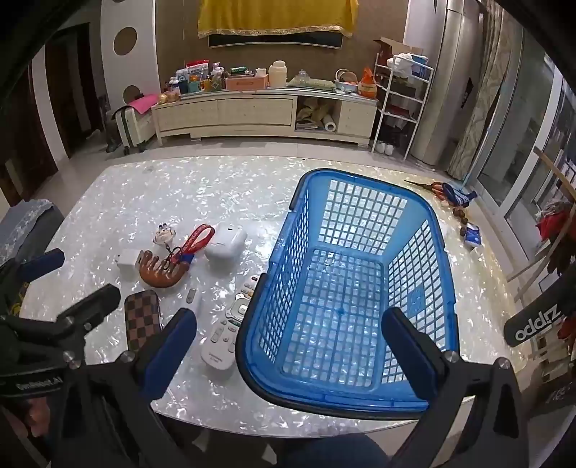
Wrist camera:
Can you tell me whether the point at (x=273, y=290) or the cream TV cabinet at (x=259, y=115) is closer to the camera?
The point at (x=273, y=290).
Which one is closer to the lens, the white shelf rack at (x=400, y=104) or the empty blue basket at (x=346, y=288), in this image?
The empty blue basket.
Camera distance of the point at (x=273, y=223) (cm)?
43.4cm.
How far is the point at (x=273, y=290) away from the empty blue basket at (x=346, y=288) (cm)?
18.4cm.
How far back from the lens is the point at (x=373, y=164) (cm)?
151.7cm.
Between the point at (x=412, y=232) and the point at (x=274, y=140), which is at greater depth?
The point at (x=274, y=140).
